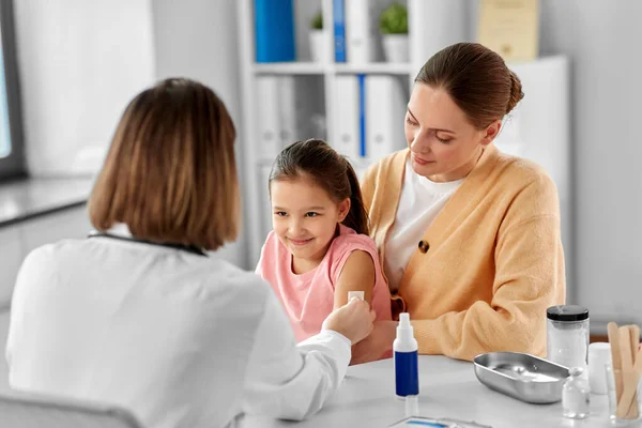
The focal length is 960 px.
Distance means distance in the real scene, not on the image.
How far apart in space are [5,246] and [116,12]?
45.6 inches

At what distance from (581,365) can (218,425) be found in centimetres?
79

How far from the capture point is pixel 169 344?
52.2 inches

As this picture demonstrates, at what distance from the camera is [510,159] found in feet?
6.75

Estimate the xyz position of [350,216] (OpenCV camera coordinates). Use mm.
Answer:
(65, 6, 2137)

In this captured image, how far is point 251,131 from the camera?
4352 millimetres

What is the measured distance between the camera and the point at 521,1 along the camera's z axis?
392 cm

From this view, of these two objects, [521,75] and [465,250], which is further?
[521,75]

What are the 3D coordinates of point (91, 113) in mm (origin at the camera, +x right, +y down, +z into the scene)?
(-928, -404, 3895)

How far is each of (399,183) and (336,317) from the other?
512 millimetres

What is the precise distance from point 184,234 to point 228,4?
3.15 metres

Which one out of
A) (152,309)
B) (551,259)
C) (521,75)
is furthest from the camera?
(521,75)

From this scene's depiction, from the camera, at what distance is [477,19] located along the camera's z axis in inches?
165

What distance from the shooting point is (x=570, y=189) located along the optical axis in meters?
4.12

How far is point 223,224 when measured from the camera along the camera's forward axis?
1.41m

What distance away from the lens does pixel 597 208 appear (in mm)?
4133

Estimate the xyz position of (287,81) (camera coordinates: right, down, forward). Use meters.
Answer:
(-0.15, -0.59, 4.30)

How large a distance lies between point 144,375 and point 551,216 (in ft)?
3.24

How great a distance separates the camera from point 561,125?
156 inches

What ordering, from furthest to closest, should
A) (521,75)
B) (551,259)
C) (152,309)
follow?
(521,75), (551,259), (152,309)

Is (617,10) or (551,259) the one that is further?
(617,10)

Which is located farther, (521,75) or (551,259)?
(521,75)

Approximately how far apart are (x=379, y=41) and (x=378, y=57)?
0.07 meters
